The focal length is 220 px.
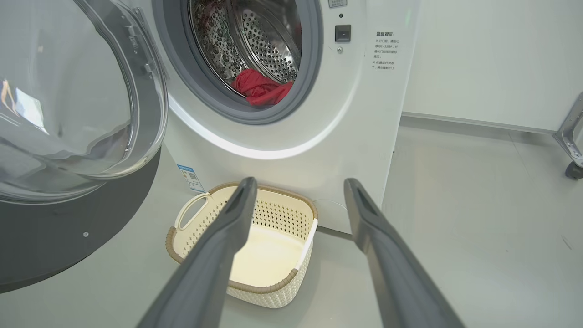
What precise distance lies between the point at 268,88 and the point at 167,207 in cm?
51.2

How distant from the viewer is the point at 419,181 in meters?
0.718

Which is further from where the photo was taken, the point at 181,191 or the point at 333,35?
the point at 181,191

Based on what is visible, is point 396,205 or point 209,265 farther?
point 396,205

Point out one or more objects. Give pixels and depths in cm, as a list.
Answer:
- basket (273, 214): 57.5 cm

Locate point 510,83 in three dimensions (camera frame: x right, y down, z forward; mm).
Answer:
(736, -330, 706)

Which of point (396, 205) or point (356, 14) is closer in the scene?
point (356, 14)

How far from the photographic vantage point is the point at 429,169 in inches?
29.83

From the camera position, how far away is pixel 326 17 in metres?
0.305

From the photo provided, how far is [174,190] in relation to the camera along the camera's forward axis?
2.611 feet

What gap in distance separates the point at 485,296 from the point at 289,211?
0.453 m

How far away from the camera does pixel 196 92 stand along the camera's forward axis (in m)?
0.481

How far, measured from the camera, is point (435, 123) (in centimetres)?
99.4

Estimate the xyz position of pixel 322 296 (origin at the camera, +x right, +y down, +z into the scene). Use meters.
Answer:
(0.068, 0.249, 0.477)

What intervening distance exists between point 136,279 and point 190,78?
1.631 ft

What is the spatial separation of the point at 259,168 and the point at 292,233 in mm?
194

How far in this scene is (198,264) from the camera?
66 mm

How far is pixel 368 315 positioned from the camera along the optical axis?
439 millimetres
